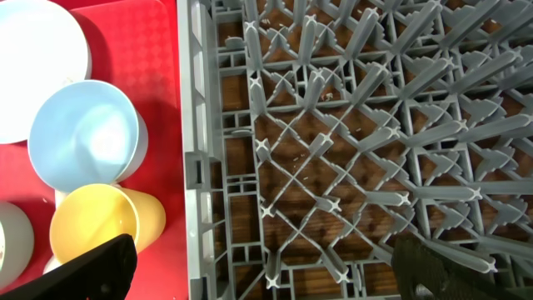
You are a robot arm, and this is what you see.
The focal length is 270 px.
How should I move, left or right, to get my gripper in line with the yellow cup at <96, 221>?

Left.

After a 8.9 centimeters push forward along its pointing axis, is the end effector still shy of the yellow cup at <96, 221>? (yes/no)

Yes.

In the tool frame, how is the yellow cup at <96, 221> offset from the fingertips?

Left by 17.0 centimeters, down by 10.7 centimeters, forward by 14.3 centimeters.

